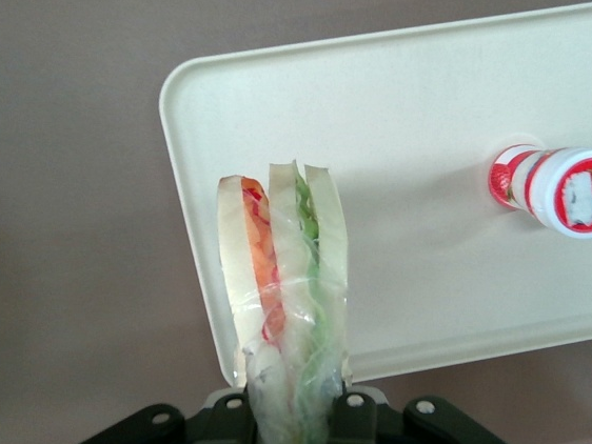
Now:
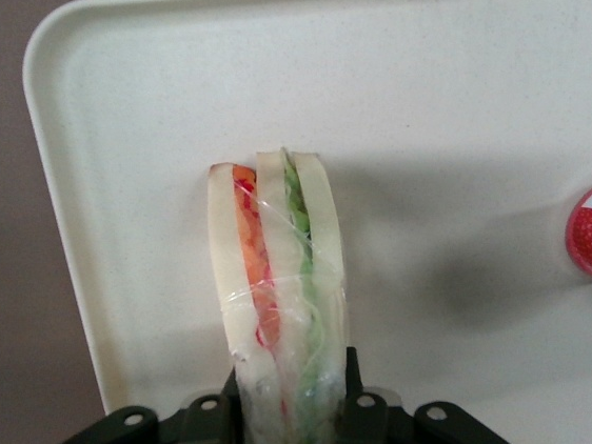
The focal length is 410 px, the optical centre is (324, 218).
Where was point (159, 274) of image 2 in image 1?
hidden
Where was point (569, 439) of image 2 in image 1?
[504, 318]
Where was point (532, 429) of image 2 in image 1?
[480, 313]
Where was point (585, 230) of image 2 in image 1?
[496, 177]
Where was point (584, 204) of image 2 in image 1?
[496, 161]
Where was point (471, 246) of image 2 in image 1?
[430, 193]
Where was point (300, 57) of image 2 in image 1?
[319, 83]
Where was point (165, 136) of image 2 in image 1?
[240, 135]
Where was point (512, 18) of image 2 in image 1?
[443, 53]
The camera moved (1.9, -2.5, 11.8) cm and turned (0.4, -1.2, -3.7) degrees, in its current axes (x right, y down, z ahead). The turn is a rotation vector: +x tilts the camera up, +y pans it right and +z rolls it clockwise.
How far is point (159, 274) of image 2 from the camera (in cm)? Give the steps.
In image 1: hidden, so can't triangulate
Estimated depth ≈ 19.2 cm
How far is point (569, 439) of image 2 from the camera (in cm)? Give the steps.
In image 1: (504, 318)
Lens distortion: small
Corrected for the turn = (504, 318) rotated by (-0.4, 1.2, 3.7) degrees = (508, 334)
Parallax in y = 334 - 439 = -105 px
Pixels from centre = 334 - 218 = 116 px
Depth = (focal length · move down - pixels from centre · move ahead) / parallax = (410 · (-2.5) - 116 · 11.8) / (-105) = (-1025 - 1368.8) / (-105) = -2393.8 / (-105) = 22.8 cm
